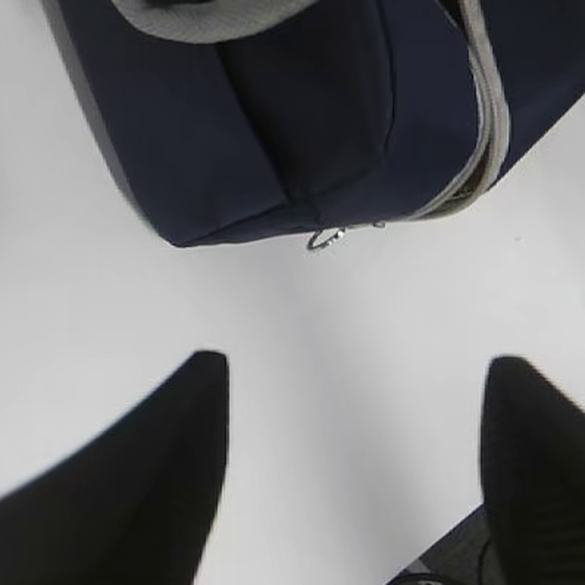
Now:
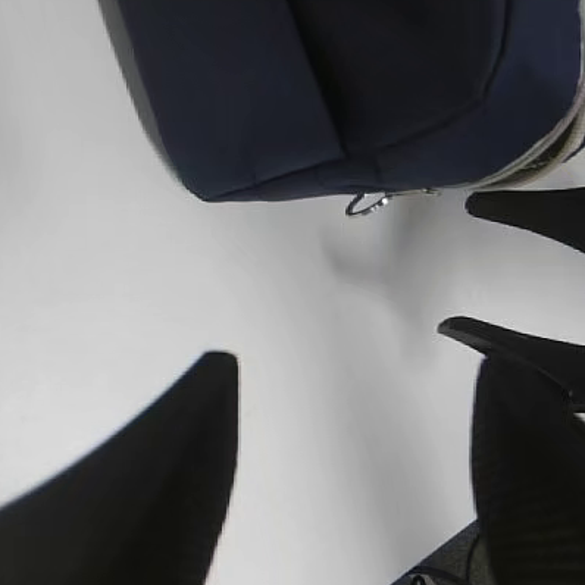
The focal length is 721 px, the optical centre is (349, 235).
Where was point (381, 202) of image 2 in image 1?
[337, 235]
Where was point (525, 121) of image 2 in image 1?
[434, 164]
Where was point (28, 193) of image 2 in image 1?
[17, 254]
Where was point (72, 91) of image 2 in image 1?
[51, 159]
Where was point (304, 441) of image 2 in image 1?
[289, 460]
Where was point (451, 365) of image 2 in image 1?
[424, 379]
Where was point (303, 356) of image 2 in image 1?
[282, 381]
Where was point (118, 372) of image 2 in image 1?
[109, 409]
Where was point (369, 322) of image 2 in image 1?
[342, 345]
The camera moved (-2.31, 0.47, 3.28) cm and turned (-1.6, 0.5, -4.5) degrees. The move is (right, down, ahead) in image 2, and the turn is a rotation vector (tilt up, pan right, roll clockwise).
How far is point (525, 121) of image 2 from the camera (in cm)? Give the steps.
In image 1: (434, 164)
Lens distortion: small
Without the rotation = (434, 164) rotated by (1.6, -0.5, 4.5) degrees = (434, 150)
Parallax in x = 434 - 525 = -91 px
Pixels from centre = 434 - 349 = 85 px
Depth = (focal length * move right - pixels from centre * move ahead) / parallax = (721 * (-2.31) - 85 * 3.28) / (-91) = (-1665.51 - 278.8) / (-91) = -1944.31 / (-91) = 21.4 cm
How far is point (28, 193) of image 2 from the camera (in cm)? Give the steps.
In image 1: (17, 254)
Lens distortion: small
Without the rotation = (17, 254) rotated by (1.6, -0.5, 4.5) degrees = (10, 207)
Parallax in x = 10 - 28 = -18 px
Pixels from centre = 10 - 349 = -339 px
Depth = (focal length * move right - pixels from centre * move ahead) / parallax = (721 * (-2.31) - (-339) * 3.28) / (-18) = (-1665.51 - (-1111.92)) / (-18) = -553.59 / (-18) = 30.8 cm
